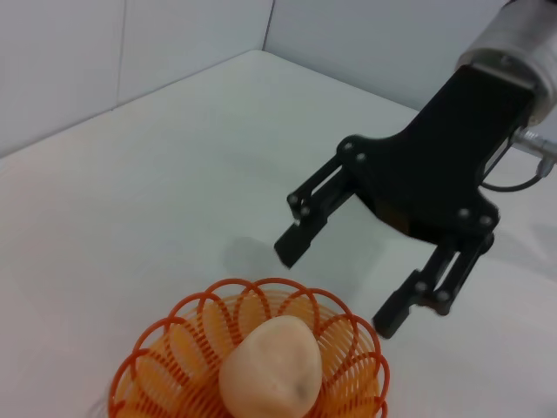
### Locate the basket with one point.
(x=352, y=353)

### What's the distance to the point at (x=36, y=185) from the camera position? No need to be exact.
~0.46 meters

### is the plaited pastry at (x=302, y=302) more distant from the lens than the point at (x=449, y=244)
not visible

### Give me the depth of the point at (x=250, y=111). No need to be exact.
~0.69 meters

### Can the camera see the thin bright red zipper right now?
no

